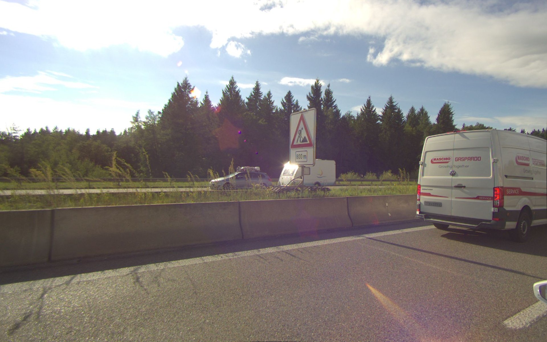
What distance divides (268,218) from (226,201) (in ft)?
3.91

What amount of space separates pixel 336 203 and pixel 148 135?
59874 millimetres

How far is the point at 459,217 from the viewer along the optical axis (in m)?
6.20

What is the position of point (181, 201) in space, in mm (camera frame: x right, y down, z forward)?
(-2004, 581, 6007)

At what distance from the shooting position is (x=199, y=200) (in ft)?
20.3

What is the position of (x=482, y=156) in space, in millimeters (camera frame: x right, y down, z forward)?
(4376, -346, 5941)

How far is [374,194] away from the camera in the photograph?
914cm

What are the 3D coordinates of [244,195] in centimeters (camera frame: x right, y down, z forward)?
(-87, 60, 797)

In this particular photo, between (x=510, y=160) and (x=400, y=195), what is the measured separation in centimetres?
371

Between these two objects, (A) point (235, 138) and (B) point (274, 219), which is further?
(A) point (235, 138)

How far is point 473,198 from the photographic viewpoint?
237 inches

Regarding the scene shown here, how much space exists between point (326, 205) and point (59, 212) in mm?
6118

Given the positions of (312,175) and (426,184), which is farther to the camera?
(312,175)

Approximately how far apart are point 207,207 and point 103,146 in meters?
60.0

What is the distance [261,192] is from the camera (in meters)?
8.46

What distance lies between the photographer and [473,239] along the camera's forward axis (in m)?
6.43

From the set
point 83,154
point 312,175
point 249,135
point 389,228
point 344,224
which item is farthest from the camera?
point 249,135

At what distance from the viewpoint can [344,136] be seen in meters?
79.9

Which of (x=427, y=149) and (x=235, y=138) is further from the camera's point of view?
(x=235, y=138)

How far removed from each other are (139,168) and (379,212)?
62538 mm

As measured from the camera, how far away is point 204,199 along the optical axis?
6.29 m

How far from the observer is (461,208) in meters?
6.17

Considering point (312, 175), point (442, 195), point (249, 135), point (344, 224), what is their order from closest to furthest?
point (442, 195)
point (344, 224)
point (312, 175)
point (249, 135)
